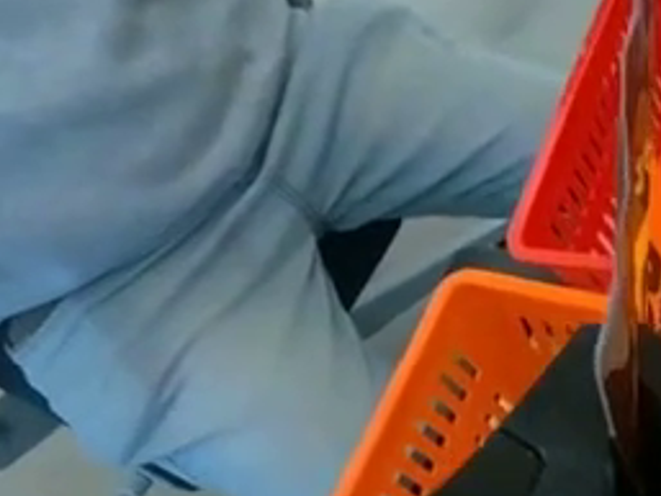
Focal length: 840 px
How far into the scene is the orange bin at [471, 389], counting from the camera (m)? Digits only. 0.218
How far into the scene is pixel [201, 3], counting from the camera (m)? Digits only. 0.665
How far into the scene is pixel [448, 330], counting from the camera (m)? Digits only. 0.217
